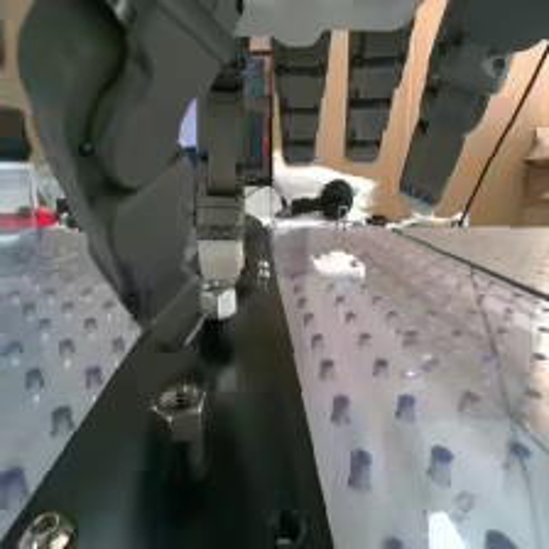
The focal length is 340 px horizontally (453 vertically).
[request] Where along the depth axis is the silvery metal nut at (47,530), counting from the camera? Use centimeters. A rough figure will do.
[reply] 7 centimeters
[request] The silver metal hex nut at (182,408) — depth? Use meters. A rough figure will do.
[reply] 0.08 meters
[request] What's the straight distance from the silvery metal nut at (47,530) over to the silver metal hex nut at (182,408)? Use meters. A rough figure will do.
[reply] 0.03 meters
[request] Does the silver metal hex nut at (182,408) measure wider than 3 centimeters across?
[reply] No
